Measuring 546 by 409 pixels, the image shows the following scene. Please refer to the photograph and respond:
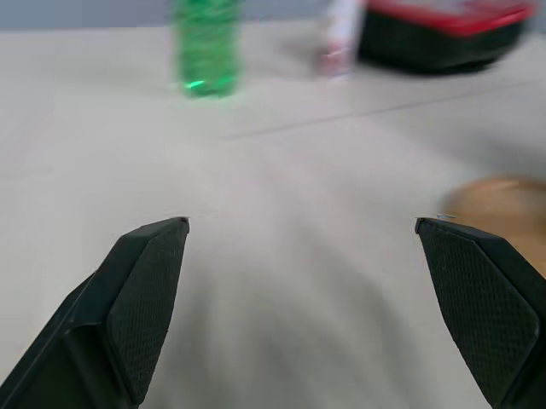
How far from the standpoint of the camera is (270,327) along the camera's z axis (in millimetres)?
143

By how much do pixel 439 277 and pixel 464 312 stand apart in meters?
0.013

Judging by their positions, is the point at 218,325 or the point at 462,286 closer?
the point at 462,286

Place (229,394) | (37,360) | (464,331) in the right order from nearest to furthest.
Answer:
(37,360)
(464,331)
(229,394)

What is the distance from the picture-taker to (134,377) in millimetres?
65

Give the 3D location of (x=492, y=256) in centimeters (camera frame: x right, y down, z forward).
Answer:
(4.6, 1.1, 7.0)

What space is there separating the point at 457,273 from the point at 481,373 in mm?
22

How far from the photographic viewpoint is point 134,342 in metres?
0.065

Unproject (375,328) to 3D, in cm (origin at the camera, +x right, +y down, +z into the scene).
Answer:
(4.3, 5.1, 14.0)

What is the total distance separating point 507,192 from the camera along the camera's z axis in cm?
21.9

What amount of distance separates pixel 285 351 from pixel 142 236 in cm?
8.6

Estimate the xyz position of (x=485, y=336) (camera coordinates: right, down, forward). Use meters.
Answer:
(0.044, 0.028, 0.070)

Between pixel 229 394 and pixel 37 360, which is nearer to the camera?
pixel 37 360

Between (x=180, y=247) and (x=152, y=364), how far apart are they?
0.032 m

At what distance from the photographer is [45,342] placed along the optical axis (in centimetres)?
5.5

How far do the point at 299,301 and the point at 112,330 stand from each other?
0.344 feet

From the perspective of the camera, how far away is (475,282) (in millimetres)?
73

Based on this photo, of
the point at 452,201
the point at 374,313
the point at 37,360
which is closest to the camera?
the point at 37,360

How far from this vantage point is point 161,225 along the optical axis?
8.8cm

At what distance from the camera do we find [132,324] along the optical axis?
65 millimetres

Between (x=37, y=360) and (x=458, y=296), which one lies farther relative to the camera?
(x=458, y=296)

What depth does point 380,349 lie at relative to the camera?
0.434ft

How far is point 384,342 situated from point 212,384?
6.8cm
